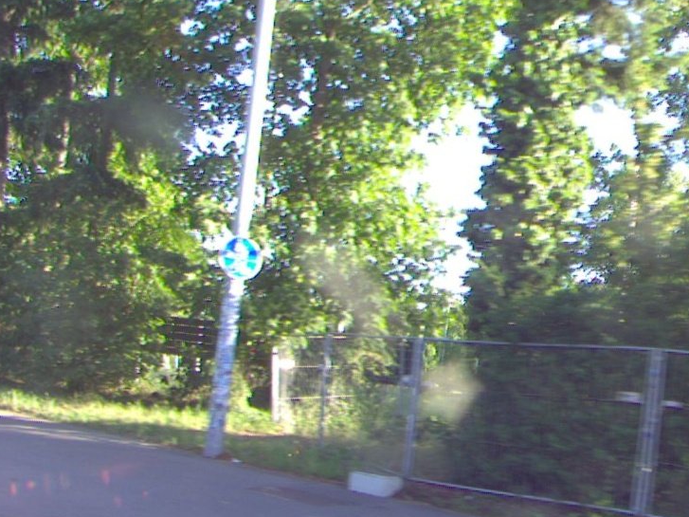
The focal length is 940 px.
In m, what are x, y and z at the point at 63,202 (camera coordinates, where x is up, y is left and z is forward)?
(1.03, 5.72, 21.95)

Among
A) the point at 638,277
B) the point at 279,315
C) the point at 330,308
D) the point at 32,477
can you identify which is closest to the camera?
the point at 32,477

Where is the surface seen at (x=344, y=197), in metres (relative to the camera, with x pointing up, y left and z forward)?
(1.19, -0.06, 20.39)

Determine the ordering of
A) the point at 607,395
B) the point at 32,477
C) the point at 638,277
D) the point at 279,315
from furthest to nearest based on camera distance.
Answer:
1. the point at 279,315
2. the point at 638,277
3. the point at 32,477
4. the point at 607,395

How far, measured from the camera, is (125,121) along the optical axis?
73.4 feet

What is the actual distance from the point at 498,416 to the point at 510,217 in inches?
198

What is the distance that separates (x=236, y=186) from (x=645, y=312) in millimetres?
9867

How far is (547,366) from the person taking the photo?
11.0m

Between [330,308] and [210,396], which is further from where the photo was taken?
[210,396]

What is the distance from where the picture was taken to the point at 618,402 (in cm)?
1012

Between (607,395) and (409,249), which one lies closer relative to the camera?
(607,395)

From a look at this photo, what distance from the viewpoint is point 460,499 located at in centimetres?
1135

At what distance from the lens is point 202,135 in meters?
21.6

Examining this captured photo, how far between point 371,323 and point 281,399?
243cm

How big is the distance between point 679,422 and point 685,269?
7.89 ft

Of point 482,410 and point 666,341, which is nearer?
point 666,341

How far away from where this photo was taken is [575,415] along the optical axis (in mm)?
10418

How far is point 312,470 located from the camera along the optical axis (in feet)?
43.4

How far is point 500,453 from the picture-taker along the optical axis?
11.9m

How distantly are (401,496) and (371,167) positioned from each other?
29.6 feet

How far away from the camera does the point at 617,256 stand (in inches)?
485

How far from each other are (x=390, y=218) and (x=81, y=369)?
6.97 m

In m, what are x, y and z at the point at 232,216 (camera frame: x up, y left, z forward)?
(0.80, 2.29, 21.60)
